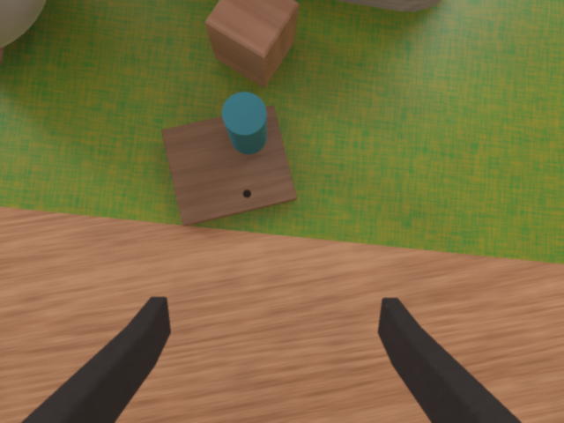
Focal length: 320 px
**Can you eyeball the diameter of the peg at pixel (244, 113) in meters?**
0.022

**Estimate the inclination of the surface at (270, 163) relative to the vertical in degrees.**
90

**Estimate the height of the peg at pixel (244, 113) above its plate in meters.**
0.037

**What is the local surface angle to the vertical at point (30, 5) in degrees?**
23

